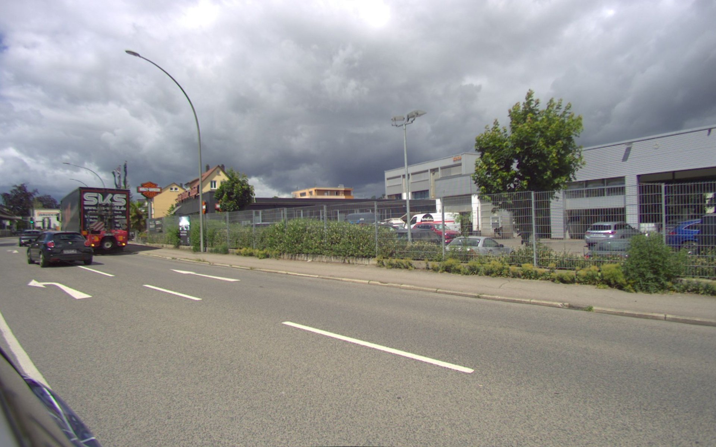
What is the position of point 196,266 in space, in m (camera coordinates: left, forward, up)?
(6.52, 15.58, -1.79)

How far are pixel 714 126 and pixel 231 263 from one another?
26918 mm

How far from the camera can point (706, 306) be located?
620 cm

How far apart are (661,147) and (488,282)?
868 inches

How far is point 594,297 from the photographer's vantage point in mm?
7237

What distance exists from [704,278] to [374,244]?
8.21 metres

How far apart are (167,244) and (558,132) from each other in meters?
24.6

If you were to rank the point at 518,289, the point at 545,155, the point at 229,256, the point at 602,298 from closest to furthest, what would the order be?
the point at 602,298 → the point at 518,289 → the point at 545,155 → the point at 229,256

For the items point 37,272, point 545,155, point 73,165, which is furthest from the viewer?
point 73,165

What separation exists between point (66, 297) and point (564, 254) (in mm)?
11617

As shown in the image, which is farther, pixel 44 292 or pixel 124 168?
pixel 124 168

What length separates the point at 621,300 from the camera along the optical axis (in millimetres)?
6883

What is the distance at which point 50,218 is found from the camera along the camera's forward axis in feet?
153

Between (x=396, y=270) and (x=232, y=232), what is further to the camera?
(x=232, y=232)

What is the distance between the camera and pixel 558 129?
1067 cm

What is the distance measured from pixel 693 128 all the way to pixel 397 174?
50.0m

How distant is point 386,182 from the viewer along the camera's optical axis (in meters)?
73.6

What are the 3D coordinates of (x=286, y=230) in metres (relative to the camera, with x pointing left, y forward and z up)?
(2.79, 15.86, -0.32)

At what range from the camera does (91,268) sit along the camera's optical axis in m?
14.4

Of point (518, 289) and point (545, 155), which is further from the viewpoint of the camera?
point (545, 155)

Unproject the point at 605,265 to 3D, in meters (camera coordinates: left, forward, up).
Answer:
(-5.60, 8.23, -0.94)

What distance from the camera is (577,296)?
7329mm

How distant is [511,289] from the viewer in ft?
26.9
